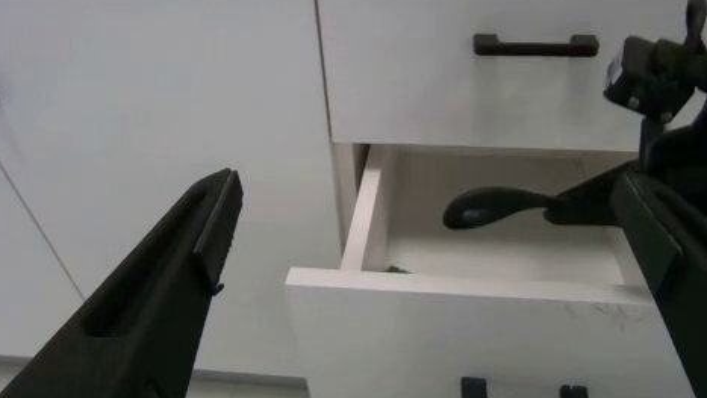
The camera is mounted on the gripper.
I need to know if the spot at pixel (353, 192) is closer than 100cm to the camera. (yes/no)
Yes
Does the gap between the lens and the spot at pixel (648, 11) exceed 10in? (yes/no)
Yes
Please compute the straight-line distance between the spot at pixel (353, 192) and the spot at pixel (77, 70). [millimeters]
289mm
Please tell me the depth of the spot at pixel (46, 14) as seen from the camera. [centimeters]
47.1cm
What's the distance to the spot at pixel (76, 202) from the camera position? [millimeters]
598mm
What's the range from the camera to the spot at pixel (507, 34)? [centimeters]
41.8cm
